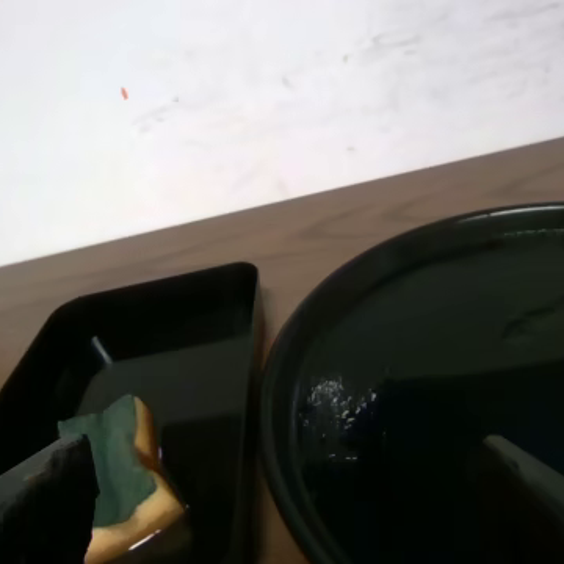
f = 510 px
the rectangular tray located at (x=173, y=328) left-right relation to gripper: left
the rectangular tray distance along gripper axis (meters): 0.308
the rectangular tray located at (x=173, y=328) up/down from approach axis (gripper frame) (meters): 0.158 down
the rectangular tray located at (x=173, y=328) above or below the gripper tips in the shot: above
